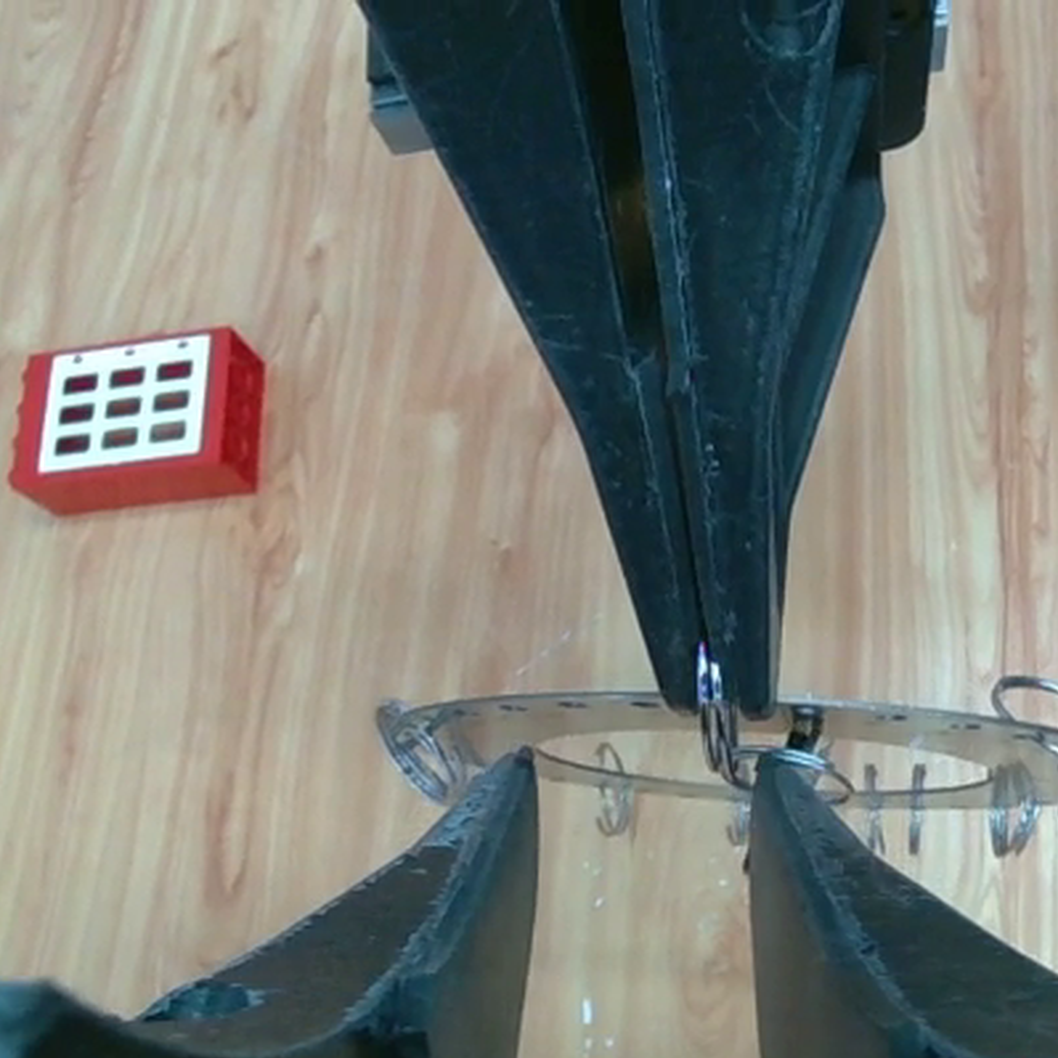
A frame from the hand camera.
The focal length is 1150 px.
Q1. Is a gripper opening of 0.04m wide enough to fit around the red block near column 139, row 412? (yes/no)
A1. No

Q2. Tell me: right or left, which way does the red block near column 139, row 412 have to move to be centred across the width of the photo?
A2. Right

